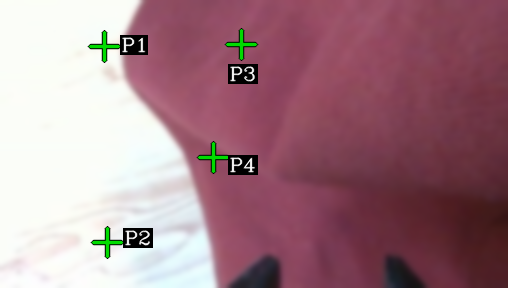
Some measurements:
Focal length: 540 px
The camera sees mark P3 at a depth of 149 mm.
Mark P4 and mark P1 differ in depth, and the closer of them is mark P4.
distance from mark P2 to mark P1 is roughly 89 mm
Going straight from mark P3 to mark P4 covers 74 mm.
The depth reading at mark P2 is 259 mm.
